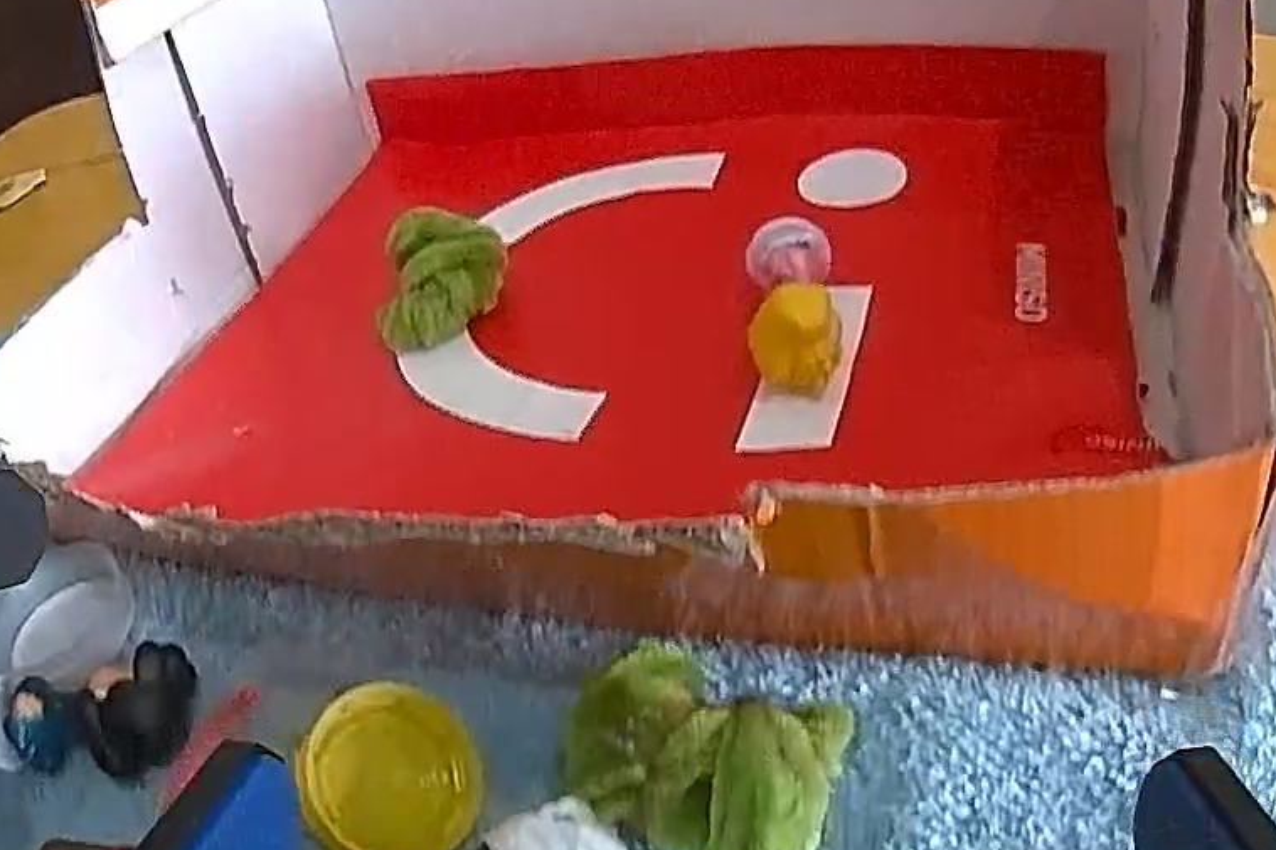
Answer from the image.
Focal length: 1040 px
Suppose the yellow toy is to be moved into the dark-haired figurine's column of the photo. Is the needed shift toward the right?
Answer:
no
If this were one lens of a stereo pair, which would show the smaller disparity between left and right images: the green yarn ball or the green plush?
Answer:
the green yarn ball
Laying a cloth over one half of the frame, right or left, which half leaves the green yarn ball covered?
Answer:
left
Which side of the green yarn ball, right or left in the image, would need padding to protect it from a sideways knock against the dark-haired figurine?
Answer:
left
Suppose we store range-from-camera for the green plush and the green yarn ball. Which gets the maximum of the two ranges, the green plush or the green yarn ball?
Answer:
the green yarn ball
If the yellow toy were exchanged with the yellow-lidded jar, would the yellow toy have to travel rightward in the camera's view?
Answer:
no
